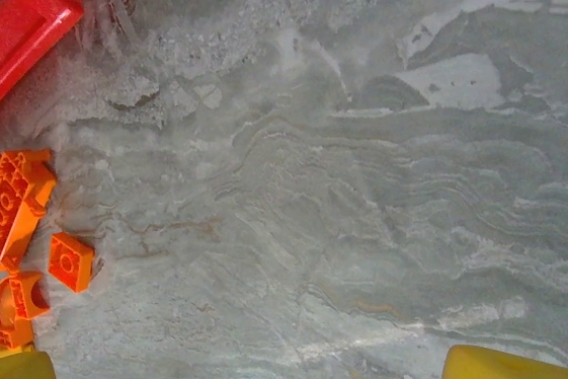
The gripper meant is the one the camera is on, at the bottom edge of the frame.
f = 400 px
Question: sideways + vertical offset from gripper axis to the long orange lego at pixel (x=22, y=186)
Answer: Left by 5.8 inches and down by 0.8 inches.

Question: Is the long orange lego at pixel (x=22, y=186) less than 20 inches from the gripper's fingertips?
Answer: Yes.

